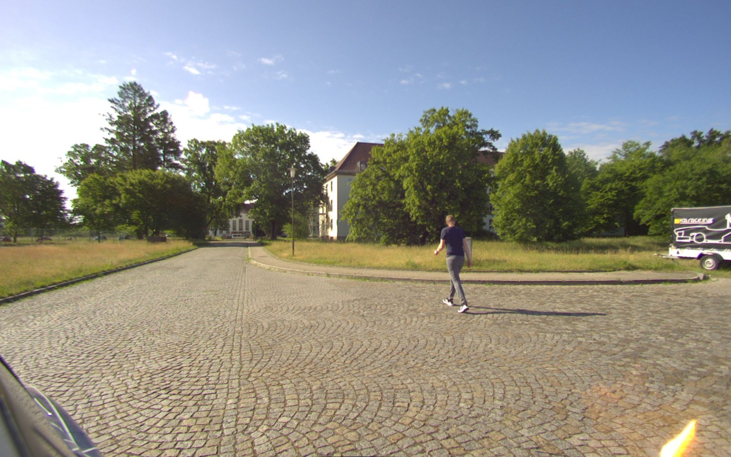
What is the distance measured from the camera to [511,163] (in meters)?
41.7

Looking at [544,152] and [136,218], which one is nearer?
[544,152]

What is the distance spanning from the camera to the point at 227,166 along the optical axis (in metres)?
56.1

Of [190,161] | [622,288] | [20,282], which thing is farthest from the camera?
[190,161]

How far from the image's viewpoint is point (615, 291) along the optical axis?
9.33 meters

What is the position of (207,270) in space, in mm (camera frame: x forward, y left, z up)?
(16113, 6471, -1797)

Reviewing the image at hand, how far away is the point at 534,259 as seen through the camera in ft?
46.0

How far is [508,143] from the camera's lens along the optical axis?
42704mm

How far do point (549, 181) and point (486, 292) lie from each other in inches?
1586

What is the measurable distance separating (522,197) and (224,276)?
1337 inches

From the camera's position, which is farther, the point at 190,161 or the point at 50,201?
the point at 190,161

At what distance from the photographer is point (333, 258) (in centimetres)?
1775

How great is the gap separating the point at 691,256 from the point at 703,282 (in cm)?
581

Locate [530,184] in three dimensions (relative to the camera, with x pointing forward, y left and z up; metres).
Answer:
(39.92, -17.93, 4.37)

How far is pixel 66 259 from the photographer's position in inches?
657

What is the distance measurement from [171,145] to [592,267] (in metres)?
74.6

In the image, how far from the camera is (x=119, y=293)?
9.92 m

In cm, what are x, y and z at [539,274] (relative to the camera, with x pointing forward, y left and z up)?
(1236, -585, -149)

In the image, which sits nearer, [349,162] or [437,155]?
[437,155]

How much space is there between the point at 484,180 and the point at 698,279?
774 inches

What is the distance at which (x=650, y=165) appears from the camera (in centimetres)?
6314

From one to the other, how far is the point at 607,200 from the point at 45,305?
6386cm

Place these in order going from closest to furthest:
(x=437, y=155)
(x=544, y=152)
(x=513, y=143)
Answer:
(x=437, y=155) → (x=544, y=152) → (x=513, y=143)
